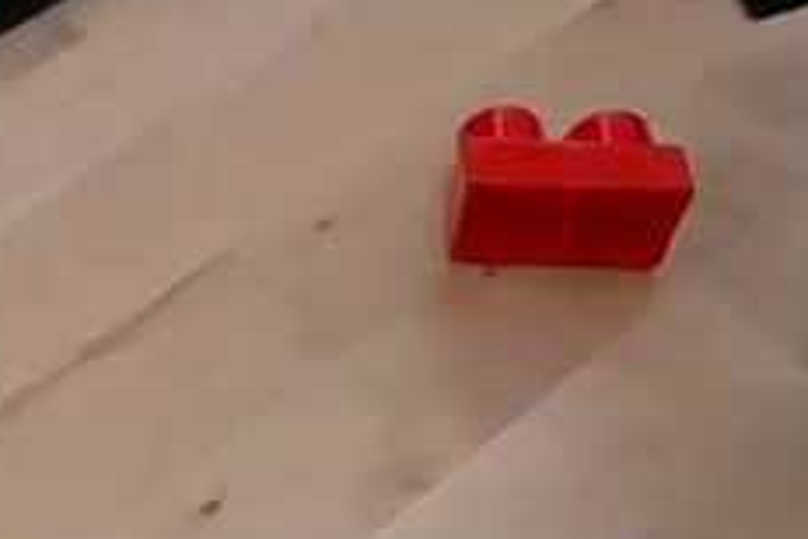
I need the width of the red block @ (x=568, y=187). (Unit: cm) Answer in JSON.
=> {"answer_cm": 4.1}
How much distance separates the camera from the red block @ (x=568, y=187) (cm)? Answer in JSON.
=> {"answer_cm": 31.5}
